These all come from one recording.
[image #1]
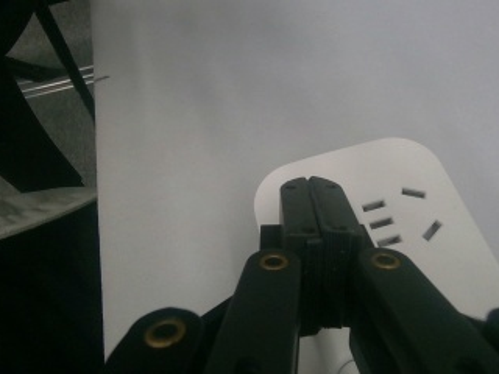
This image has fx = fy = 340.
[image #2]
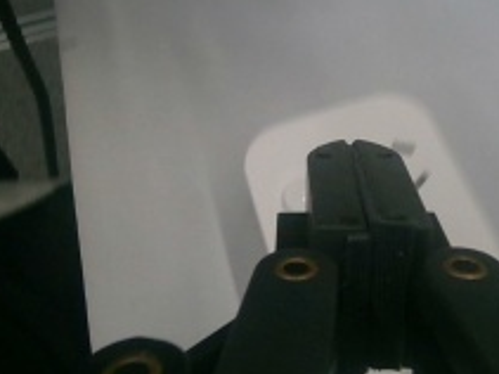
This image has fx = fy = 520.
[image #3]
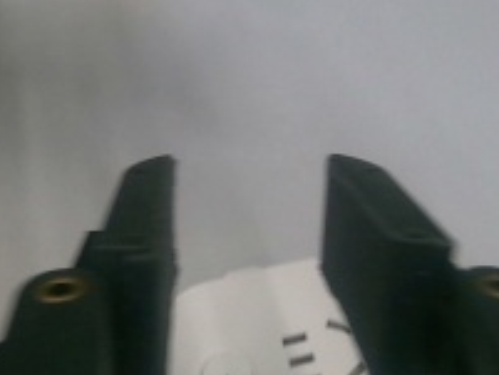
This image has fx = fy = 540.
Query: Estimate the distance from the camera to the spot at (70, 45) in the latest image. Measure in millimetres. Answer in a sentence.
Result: The estimated depth of the spot at (70, 45) in the latest image from the camera is 282 mm.
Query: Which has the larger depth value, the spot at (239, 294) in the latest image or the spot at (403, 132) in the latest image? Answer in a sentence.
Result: Of the spot at (239, 294) in the latest image and the spot at (403, 132) in the latest image, the one farther from the camera is the spot at (403, 132) in the latest image.
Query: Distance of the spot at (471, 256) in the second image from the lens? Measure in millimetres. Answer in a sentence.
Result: The range from the camera to the spot at (471, 256) in the second image is 71 mm.
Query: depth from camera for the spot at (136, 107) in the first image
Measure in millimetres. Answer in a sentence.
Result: Along the camera's viewing axis, the spot at (136, 107) in the first image is 185 mm out.
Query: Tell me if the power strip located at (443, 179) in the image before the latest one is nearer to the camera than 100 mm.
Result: No.
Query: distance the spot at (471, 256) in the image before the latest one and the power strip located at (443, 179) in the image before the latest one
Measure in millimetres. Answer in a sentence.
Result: Between the spot at (471, 256) in the image before the latest one and the power strip located at (443, 179) in the image before the latest one, the distance is 98 mm.
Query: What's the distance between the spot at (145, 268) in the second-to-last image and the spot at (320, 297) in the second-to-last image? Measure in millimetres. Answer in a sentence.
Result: The spot at (320, 297) in the second-to-last image lies at a distance from the spot at (145, 268) in the second-to-last image of about 141 mm.
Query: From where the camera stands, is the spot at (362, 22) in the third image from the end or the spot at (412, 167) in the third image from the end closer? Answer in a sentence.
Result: The nearer to the camera, of the spot at (362, 22) in the third image from the end and the spot at (412, 167) in the third image from the end, is the spot at (412, 167) in the third image from the end.
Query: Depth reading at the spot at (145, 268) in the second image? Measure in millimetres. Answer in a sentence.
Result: The spot at (145, 268) in the second image sits 196 mm from the camera.
